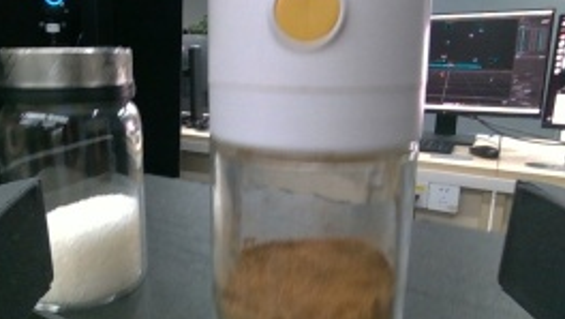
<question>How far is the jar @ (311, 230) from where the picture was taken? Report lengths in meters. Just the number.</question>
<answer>0.12</answer>
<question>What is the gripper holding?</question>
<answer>The gripper isn't holding anything, as its jaws are open.</answer>
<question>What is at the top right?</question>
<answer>A computer monitor.</answer>
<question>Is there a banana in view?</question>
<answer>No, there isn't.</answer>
